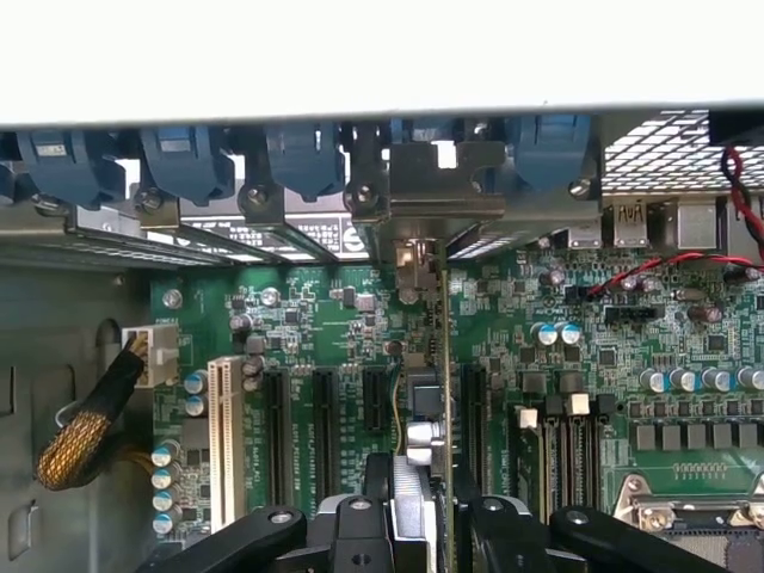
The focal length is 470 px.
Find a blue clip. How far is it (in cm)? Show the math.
Pixel: (190, 162)
Edge pixels: (148, 166), (234, 166)
Span in pixels = 234 − 148 = 86 px
True span ≈ 1.4 cm
Distance = focal length × true span / span in pixels = 470 × 1.4 / 86 = 7.7 cm
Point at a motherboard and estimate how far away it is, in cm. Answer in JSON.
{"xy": [621, 359], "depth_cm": 19.6}
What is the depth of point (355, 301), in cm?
19.8
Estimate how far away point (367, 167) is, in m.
0.089
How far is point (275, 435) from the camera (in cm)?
19.6
